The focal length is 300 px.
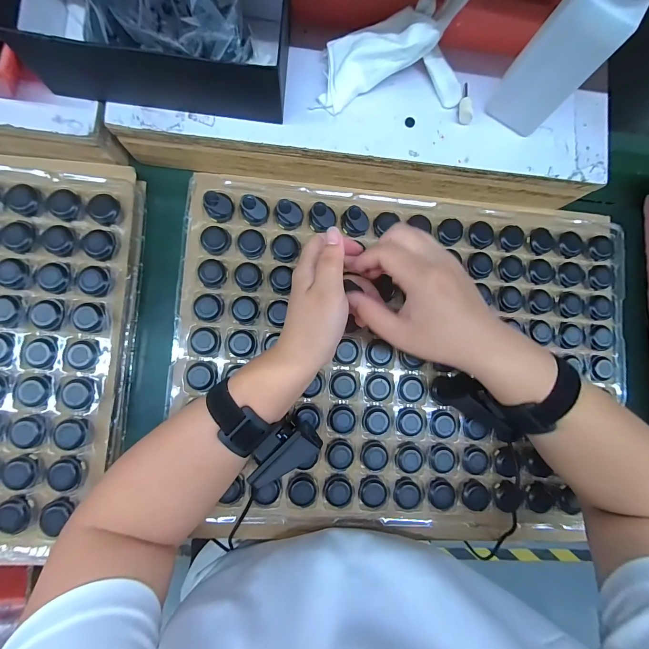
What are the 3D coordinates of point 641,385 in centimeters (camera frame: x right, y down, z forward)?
(39.2, 7.6, 37.5)

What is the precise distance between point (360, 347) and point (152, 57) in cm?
31.3

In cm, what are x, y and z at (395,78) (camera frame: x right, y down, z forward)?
(7.0, -24.3, 30.0)

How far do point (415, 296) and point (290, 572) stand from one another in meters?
0.239

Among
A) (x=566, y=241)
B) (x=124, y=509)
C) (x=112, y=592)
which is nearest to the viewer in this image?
(x=112, y=592)

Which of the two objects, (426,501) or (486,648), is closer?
(486,648)

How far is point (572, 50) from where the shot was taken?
0.769 ft

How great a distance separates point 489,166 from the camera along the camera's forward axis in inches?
12.07

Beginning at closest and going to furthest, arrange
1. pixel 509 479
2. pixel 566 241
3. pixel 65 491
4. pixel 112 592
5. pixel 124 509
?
pixel 112 592, pixel 124 509, pixel 65 491, pixel 509 479, pixel 566 241

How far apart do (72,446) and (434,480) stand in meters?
0.358

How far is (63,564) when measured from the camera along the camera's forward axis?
0.214 meters

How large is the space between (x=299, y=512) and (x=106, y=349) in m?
0.252

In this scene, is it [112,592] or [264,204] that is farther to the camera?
[264,204]

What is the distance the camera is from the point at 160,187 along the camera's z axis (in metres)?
0.342

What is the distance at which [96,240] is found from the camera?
0.979 ft

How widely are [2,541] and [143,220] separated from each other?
0.323 m

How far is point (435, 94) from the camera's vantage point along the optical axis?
0.304 metres

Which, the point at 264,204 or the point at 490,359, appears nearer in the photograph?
the point at 490,359

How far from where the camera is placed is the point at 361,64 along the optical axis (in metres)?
0.272

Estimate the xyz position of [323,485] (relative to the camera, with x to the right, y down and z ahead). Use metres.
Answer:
(-0.001, 0.167, 0.315)

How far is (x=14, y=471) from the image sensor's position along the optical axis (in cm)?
27.4

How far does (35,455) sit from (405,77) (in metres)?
0.504

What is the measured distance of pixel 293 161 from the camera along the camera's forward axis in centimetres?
31.0
